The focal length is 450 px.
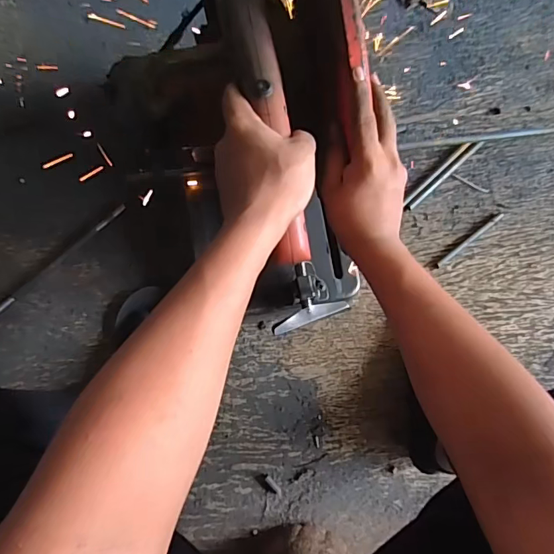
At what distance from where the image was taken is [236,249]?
0.29 m

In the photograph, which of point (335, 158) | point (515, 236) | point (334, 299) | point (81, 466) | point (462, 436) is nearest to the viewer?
point (81, 466)

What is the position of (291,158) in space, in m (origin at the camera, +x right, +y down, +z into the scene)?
(0.011, -0.087, 0.332)

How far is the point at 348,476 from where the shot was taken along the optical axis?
70.9 centimetres

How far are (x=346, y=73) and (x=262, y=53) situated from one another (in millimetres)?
75

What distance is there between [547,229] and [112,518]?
2.725 feet

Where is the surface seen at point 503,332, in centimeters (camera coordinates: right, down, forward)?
(39.3, 9.6, 75.1)

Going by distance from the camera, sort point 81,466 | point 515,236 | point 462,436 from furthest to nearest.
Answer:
1. point 515,236
2. point 462,436
3. point 81,466

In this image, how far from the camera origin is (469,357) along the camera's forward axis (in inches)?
11.59

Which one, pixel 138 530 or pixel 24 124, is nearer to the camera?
pixel 138 530

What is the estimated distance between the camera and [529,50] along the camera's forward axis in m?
0.84

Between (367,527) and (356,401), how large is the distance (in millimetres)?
195

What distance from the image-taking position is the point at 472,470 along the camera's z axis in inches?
10.54

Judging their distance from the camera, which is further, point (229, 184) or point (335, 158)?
point (335, 158)

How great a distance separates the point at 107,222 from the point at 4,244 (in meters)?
0.17

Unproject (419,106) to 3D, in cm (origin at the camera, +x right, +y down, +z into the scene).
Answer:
(26.7, -31.8, 82.9)

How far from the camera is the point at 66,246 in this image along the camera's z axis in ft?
2.56

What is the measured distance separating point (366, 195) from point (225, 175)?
125mm

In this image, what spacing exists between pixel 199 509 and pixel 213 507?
2.1 cm

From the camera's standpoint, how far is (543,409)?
25.6 centimetres

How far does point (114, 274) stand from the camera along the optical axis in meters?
0.78

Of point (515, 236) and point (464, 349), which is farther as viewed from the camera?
point (515, 236)

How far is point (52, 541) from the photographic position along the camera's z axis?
178 mm
